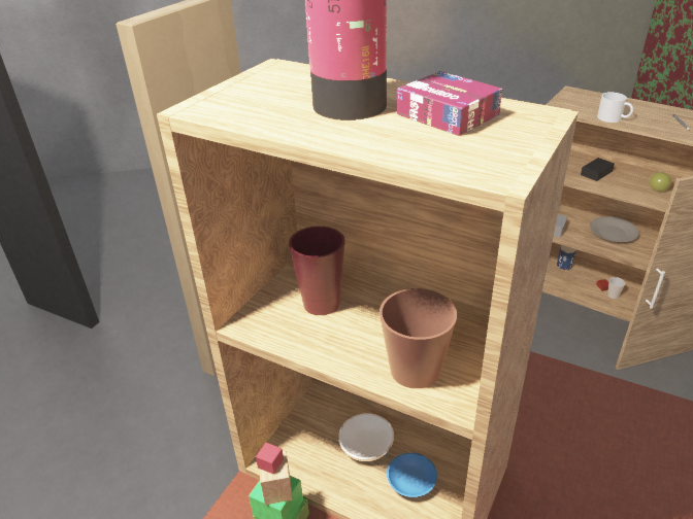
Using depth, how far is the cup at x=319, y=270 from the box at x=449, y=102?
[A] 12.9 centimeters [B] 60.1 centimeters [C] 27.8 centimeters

[C] 27.8 centimeters

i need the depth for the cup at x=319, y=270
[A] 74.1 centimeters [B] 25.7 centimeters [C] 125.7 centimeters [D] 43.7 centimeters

[A] 74.1 centimeters

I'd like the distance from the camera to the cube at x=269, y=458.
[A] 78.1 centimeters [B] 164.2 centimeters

[A] 78.1 centimeters

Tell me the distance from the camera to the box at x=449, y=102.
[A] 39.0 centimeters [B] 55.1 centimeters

[B] 55.1 centimeters

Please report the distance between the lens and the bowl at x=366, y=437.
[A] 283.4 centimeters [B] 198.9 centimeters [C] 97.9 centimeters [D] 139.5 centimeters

[C] 97.9 centimeters

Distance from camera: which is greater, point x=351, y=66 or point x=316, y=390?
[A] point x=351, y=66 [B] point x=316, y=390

[B] point x=316, y=390

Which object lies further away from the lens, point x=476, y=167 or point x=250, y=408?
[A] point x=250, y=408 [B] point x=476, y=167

[A] point x=250, y=408

